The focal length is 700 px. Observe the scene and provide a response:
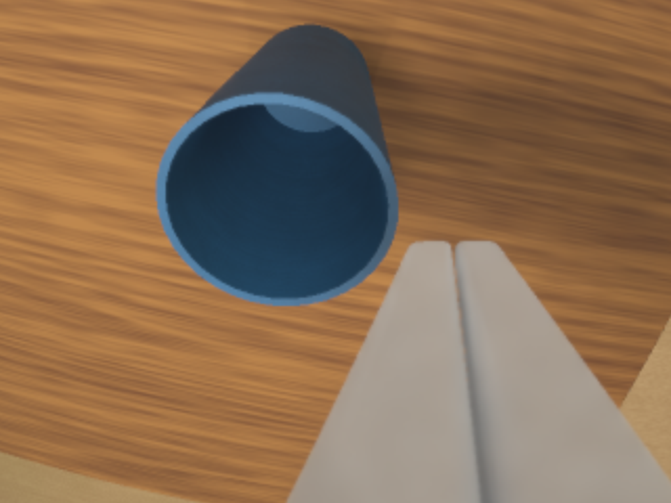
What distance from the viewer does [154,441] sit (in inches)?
17.31

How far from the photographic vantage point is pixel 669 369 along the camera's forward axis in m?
1.469

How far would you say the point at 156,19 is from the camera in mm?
284

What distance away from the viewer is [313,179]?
27.6cm

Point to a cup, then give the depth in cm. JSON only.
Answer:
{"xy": [284, 175], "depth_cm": 27.8}

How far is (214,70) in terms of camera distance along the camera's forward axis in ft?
0.971

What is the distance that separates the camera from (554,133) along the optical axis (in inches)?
11.89

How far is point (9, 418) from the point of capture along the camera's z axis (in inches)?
17.46
